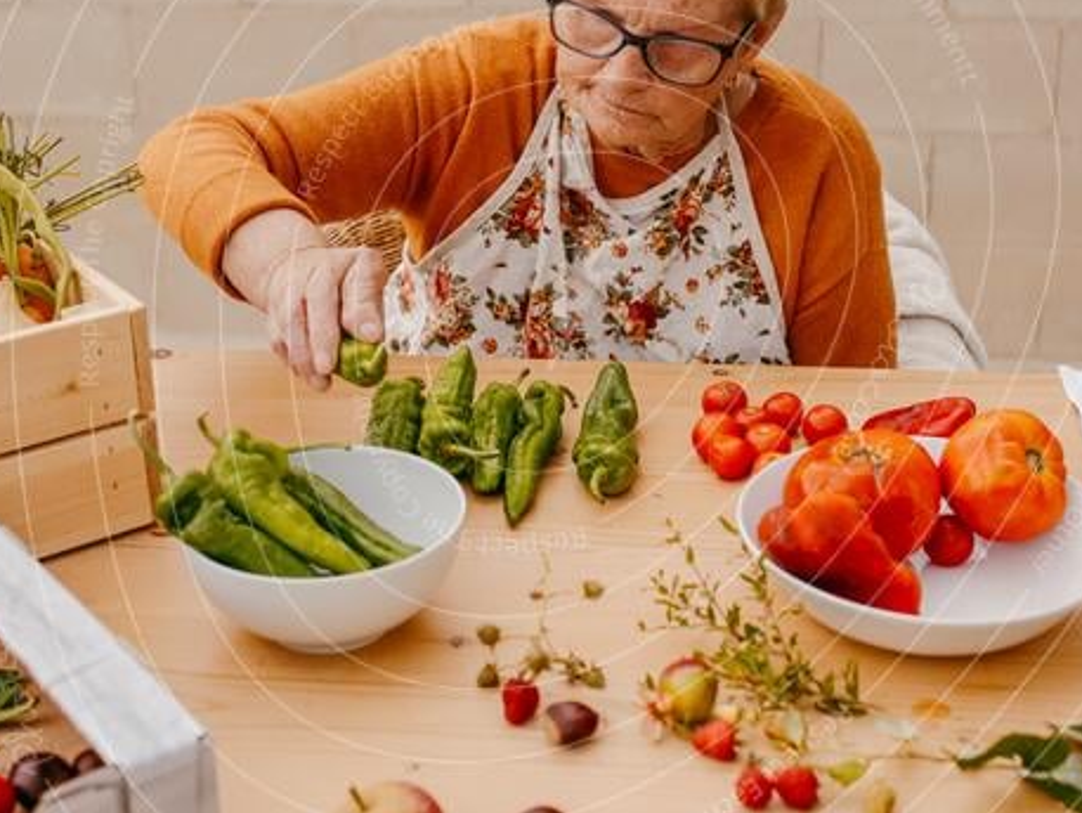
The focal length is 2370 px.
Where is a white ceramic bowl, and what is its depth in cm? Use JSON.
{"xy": [972, 587], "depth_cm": 148.0}
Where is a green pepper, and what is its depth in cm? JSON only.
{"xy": [272, 499], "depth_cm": 141.1}
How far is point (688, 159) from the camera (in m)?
2.071
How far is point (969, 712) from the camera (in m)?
1.372
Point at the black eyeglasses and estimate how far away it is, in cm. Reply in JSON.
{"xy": [653, 48], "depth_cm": 180.0}
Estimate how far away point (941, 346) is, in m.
2.161
